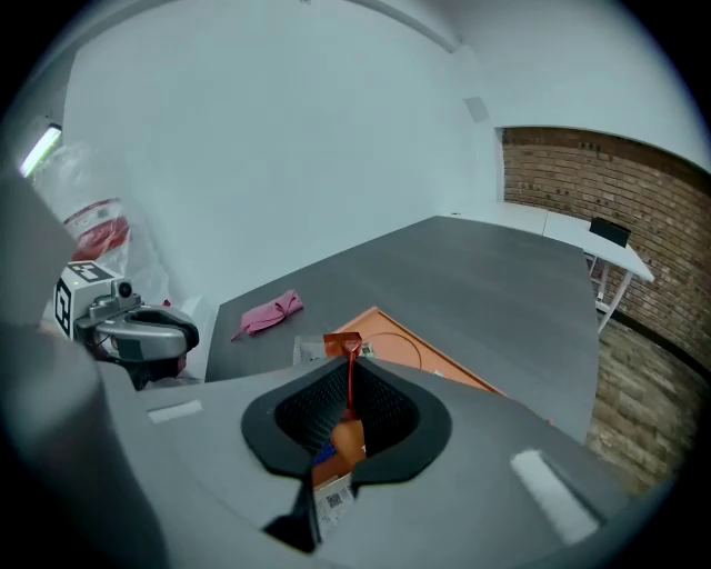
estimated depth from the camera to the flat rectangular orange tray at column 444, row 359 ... 0.15 meters
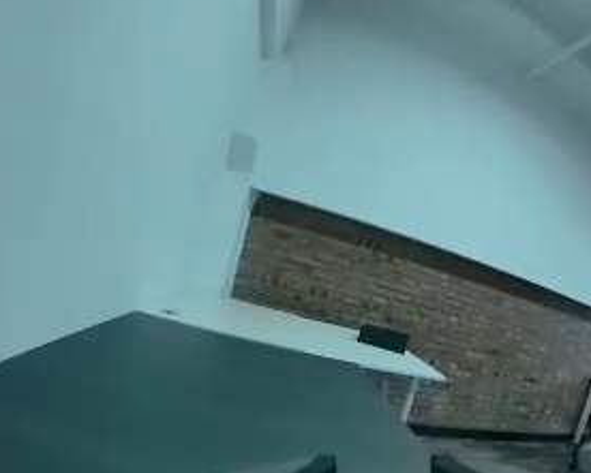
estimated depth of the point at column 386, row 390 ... 1.88 meters
